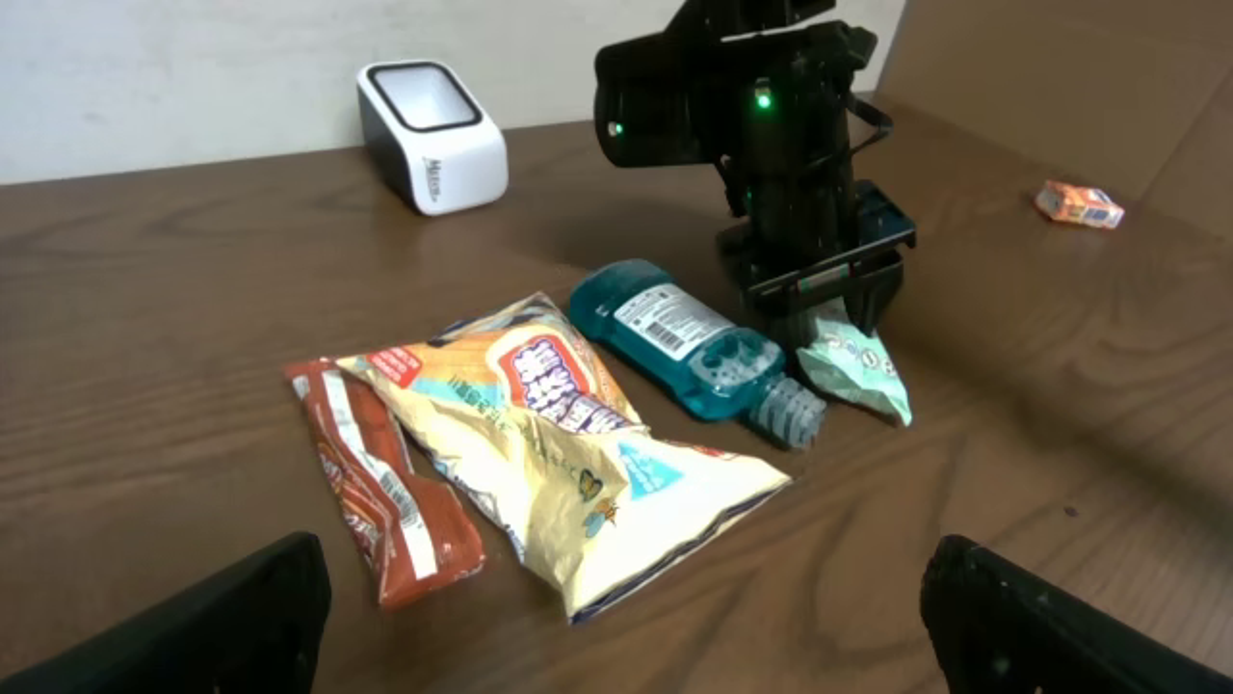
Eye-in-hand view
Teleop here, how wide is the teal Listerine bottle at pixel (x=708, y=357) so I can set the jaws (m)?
Around 0.056 m across.
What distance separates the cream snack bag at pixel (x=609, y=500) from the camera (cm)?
I'd say 24.5 cm.
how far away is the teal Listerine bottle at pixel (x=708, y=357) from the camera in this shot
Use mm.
Looks like 366 mm.
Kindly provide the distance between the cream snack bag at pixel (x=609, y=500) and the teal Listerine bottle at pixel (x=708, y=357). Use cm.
About 14.4 cm, straight-line.
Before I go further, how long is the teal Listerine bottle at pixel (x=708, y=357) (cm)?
Estimated 17.1 cm.
